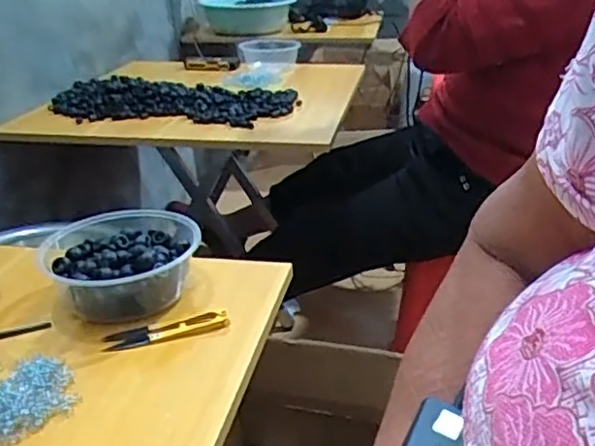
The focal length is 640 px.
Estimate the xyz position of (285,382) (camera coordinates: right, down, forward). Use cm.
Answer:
(-1.9, 24.8, 99.2)

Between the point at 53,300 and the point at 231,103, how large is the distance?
64.6 centimetres

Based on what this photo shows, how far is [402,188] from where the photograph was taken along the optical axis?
3.816 feet

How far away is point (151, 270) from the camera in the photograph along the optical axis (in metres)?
0.55

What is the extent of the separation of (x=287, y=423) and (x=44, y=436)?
632mm

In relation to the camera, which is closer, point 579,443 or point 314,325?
point 579,443

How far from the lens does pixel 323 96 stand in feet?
4.23

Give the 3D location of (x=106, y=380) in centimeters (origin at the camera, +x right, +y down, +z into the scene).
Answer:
(-15.1, 12.5, 50.9)

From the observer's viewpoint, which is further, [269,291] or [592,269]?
[269,291]

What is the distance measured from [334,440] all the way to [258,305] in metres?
0.53

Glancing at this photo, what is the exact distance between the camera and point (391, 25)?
2393mm

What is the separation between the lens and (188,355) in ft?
1.76

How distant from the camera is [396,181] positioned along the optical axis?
1169 millimetres

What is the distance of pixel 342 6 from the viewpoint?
100.79 inches

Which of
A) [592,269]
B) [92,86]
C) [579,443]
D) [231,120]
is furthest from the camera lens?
[92,86]

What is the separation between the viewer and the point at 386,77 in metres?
2.46

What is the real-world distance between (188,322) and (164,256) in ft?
0.21

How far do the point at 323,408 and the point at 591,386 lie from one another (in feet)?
2.83

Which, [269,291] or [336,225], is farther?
[336,225]

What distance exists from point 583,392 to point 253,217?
55.03 inches

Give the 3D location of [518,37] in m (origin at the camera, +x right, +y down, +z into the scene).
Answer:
(0.320, -0.268, 0.914)

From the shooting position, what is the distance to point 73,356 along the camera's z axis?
53.3cm

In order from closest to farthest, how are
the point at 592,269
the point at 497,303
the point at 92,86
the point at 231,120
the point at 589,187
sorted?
1. the point at 592,269
2. the point at 589,187
3. the point at 497,303
4. the point at 231,120
5. the point at 92,86
